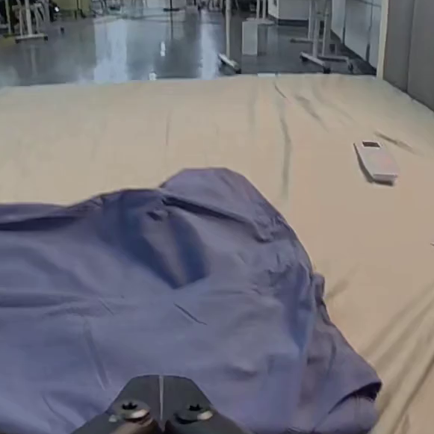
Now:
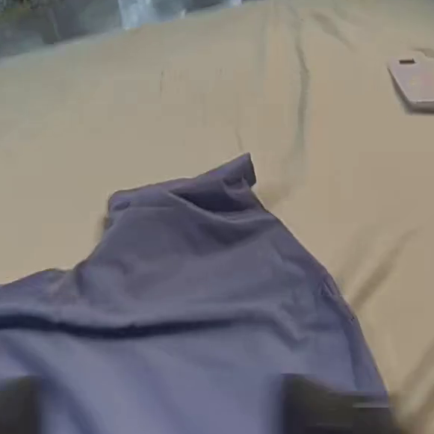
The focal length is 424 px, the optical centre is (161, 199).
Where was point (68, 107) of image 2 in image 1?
[83, 139]
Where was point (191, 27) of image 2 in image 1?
[187, 88]
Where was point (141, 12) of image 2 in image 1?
[115, 67]
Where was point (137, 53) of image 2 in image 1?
[141, 105]
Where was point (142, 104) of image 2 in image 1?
[151, 147]
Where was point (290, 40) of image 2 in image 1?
[276, 114]
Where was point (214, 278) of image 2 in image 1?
[222, 277]
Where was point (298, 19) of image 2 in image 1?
[282, 97]
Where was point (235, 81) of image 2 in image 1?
[229, 142]
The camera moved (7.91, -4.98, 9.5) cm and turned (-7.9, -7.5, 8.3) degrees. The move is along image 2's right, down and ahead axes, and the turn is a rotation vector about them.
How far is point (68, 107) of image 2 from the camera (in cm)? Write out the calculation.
Match in image 1: (83, 139)
Lens distortion: small
Corrected for the turn = (83, 139) rotated by (7.9, 7.5, -8.3) degrees = (126, 88)
Disparity in x = 126 − 68 = 58 px
Pixels from centre = 126 − 161 = -35 px
Depth = (focal length × move right − pixels from centre × move ahead) ÷ disparity = (424 × 7.91 − (-35) × 9.5) ÷ 58 = (3353.84 − (-332.5)) ÷ 58 = 3686.34 ÷ 58 = 63.6 cm
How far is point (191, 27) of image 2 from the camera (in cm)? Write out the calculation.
Match in image 1: (187, 88)
Lens distortion: too large to triangulate
Depth ≈ 82.0 cm
